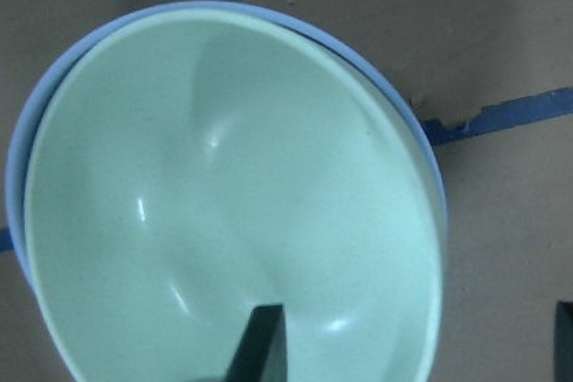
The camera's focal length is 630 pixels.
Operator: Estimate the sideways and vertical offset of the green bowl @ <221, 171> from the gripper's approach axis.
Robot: left 0.066 m, then up 0.028 m
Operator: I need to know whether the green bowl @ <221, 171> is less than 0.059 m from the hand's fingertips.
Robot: nope
